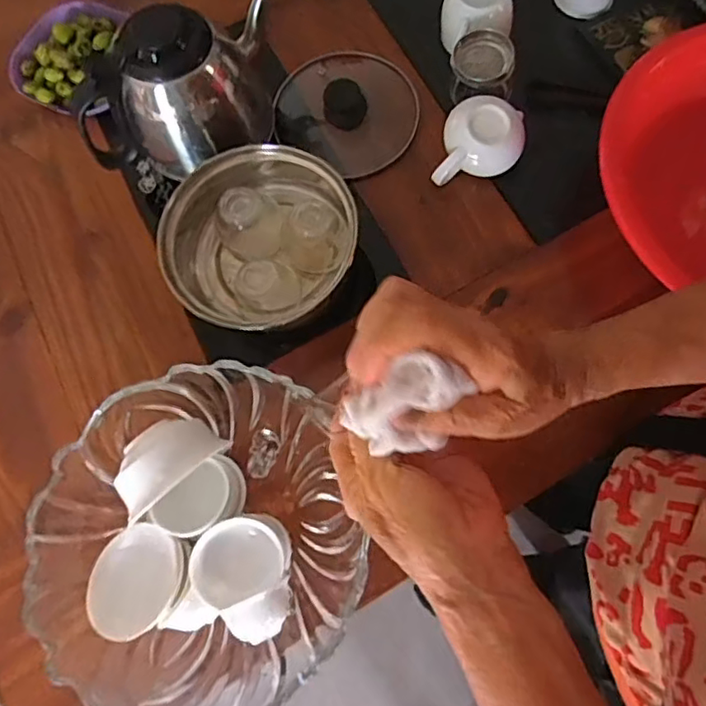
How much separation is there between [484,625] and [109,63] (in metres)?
0.48

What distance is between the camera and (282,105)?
634 mm

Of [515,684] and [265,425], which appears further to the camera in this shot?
[265,425]

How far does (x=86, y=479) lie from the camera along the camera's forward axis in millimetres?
498

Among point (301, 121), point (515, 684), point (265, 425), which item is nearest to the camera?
point (515, 684)

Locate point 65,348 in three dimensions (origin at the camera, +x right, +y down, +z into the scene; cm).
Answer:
(-26.0, -1.1, 59.3)

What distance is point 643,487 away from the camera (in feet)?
1.39

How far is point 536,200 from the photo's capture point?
55.5 centimetres

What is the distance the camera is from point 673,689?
30.8 centimetres

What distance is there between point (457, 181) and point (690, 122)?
0.767 ft

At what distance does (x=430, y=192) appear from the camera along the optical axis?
567 millimetres

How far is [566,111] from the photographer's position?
57.1 cm

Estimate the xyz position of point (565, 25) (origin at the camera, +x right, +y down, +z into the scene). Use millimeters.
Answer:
(237, -367, 597)

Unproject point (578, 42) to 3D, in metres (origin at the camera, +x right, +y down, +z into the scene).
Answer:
(0.249, -0.343, 0.591)

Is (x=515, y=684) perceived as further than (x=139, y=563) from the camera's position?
No

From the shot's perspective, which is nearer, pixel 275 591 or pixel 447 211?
pixel 275 591

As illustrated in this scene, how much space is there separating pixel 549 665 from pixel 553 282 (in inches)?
13.53

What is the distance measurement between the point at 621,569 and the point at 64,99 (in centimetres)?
65.8

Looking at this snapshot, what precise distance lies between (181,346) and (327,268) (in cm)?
15.1

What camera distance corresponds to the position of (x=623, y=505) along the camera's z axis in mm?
429

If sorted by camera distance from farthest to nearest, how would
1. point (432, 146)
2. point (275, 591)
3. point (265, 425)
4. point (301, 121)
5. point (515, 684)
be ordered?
1. point (301, 121)
2. point (432, 146)
3. point (265, 425)
4. point (275, 591)
5. point (515, 684)

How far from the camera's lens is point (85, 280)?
23.94 inches

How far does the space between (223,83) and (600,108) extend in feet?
1.24
